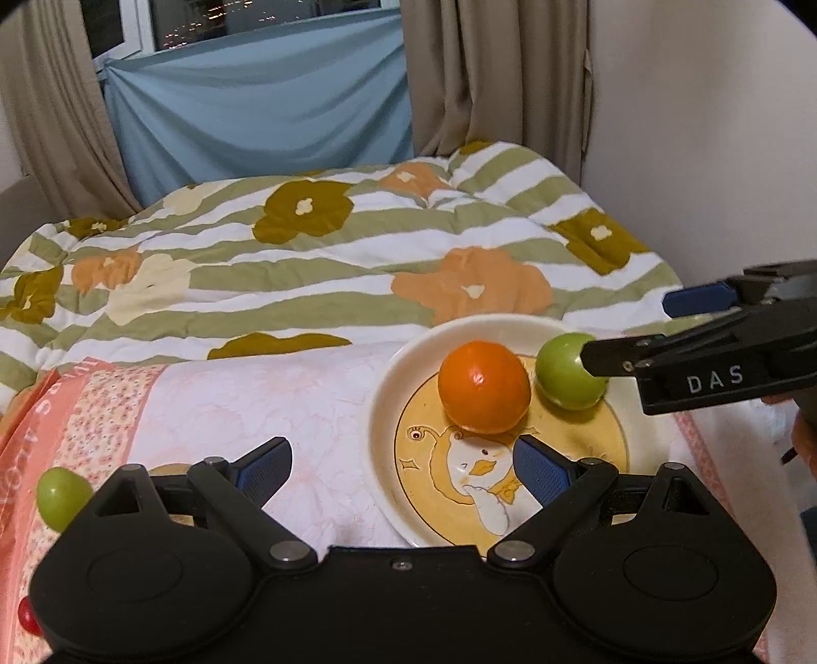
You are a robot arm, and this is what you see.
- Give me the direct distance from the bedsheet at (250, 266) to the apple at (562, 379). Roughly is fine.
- I'd say 68 cm.
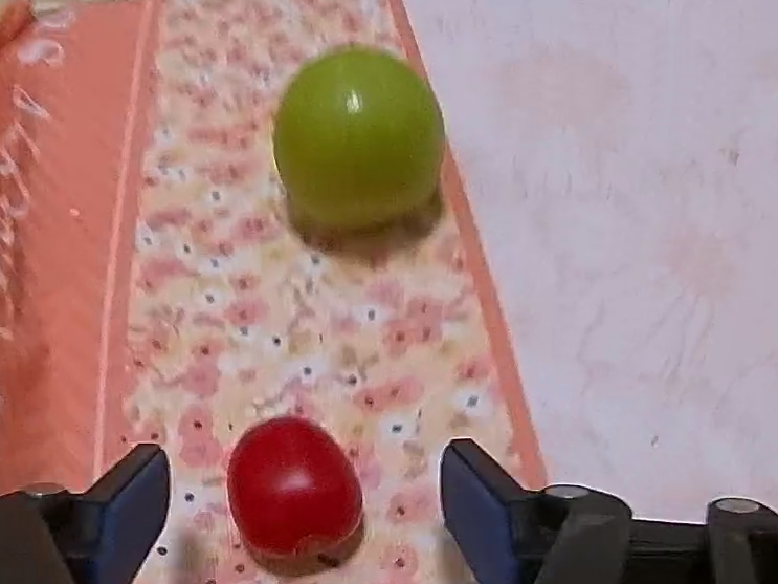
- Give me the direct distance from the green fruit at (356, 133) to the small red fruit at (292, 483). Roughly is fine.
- I'd say 10 cm.
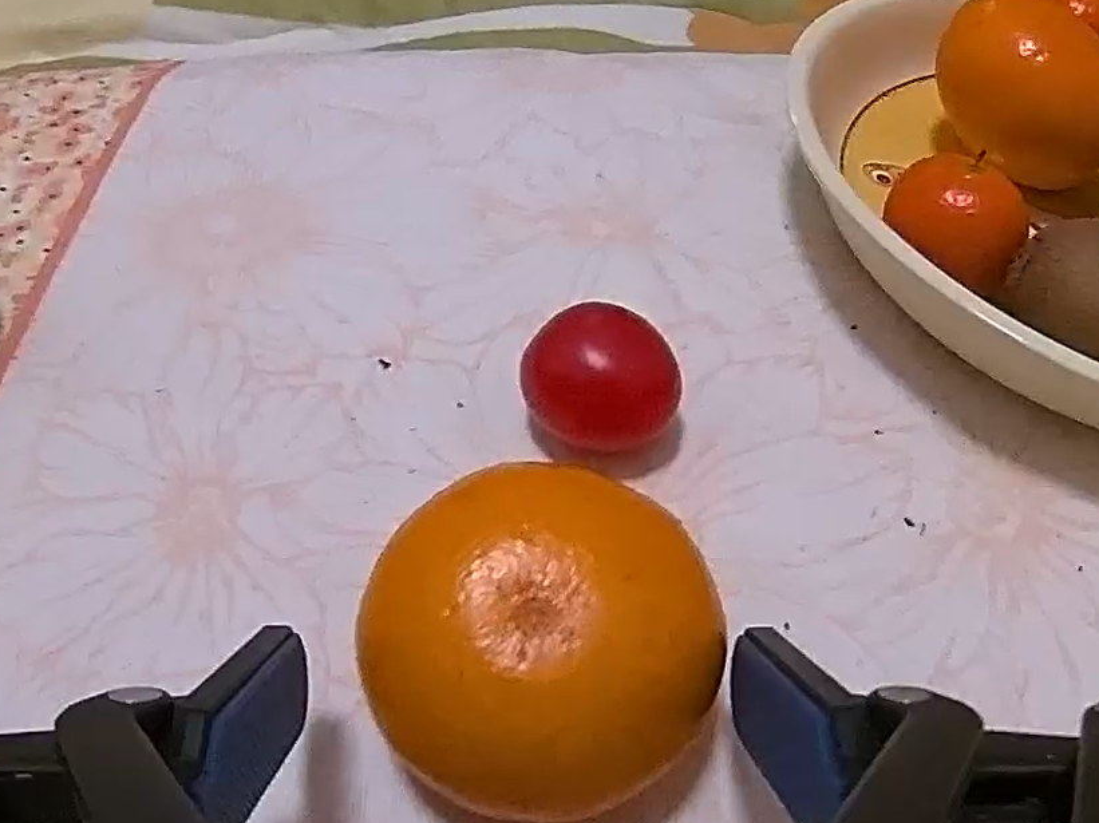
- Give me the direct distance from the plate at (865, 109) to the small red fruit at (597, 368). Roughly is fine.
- I'd say 15 cm.
